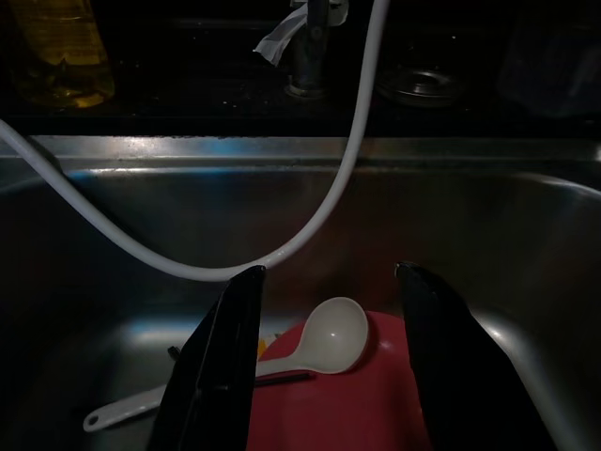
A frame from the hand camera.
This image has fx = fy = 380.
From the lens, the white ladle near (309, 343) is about 14 inches away.
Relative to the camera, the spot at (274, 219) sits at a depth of 12 inches.
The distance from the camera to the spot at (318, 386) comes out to 13 inches.
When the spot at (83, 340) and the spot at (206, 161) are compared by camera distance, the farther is the spot at (83, 340).
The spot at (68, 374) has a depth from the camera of 13 inches.
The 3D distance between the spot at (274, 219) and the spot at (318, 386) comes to 6 inches.
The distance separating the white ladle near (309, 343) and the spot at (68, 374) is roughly 8 inches.
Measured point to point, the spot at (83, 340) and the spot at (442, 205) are 13 inches apart.
